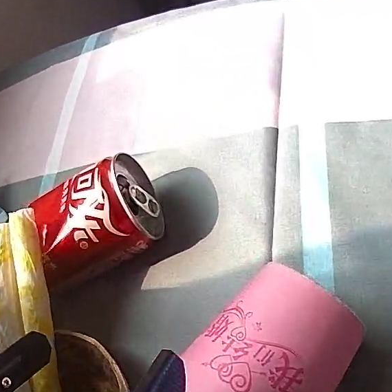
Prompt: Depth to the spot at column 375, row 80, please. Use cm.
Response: 24.2 cm.

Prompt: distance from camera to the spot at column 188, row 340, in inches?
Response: 8.5 in.

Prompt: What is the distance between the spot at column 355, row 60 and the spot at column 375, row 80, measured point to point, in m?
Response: 0.023 m.

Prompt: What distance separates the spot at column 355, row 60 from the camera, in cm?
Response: 25.6 cm.

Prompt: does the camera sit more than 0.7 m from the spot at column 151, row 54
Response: No.

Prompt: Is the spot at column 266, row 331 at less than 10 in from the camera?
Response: Yes.

